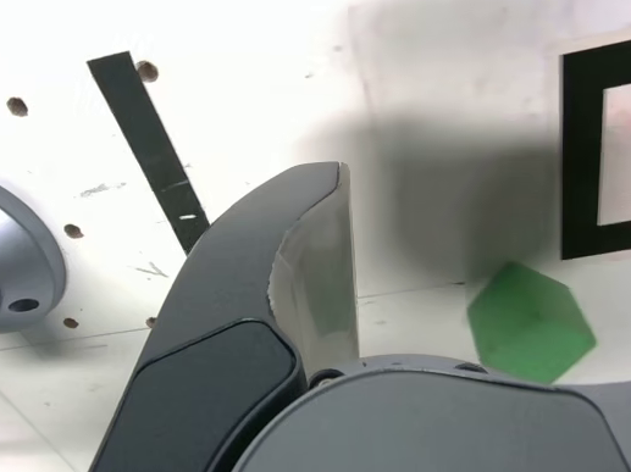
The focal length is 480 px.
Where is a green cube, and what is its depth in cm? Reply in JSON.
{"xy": [527, 323], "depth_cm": 21.3}
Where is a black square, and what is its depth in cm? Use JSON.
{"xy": [598, 70], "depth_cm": 19.3}
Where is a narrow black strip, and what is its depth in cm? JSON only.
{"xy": [116, 76], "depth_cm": 20.0}
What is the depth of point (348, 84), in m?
0.200
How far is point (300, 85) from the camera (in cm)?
20.1
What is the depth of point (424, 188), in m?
0.225
